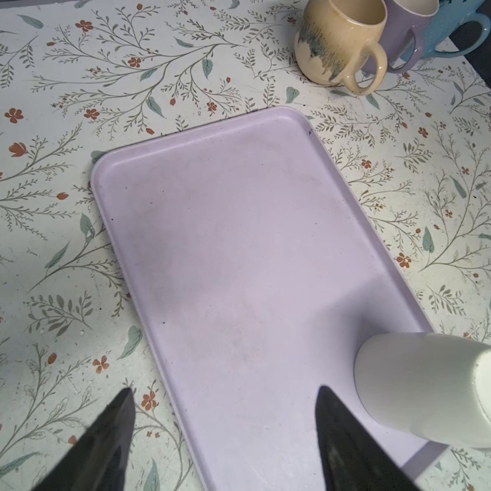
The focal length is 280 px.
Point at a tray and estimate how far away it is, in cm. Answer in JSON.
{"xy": [266, 282], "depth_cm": 28.3}
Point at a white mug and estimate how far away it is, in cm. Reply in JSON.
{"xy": [441, 387], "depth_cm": 19.5}
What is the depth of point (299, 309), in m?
0.281
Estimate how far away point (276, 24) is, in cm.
41.8
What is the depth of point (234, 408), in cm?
24.0
